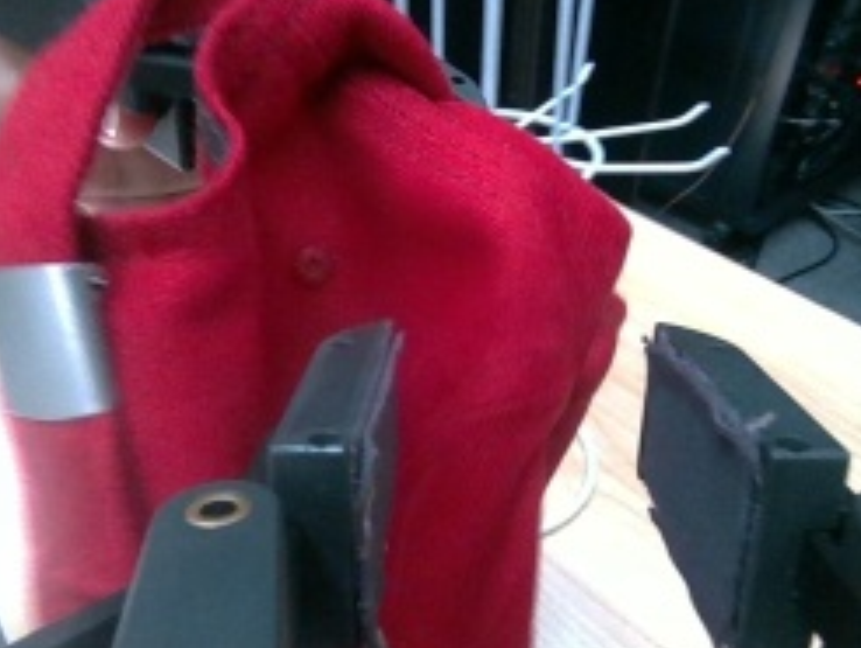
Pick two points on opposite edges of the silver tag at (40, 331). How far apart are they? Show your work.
Physical size ≈ 2.6 cm
Edges: (35, 264), (47, 421)
Size in pixels = √((47 − 35)² + (421 − 264)²) = 157 px
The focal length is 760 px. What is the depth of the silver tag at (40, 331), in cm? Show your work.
Depth = focal length × physical size / size in pixels = 760 × 2.6 / 157 = 12.6 cm
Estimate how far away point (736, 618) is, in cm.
8.0
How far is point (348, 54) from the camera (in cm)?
14.3
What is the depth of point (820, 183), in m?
1.998
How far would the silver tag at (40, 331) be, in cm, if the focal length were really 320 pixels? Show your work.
Depth = focal length × physical size / size in pixels = 320 × 2.6 / 157 = 5.3 cm
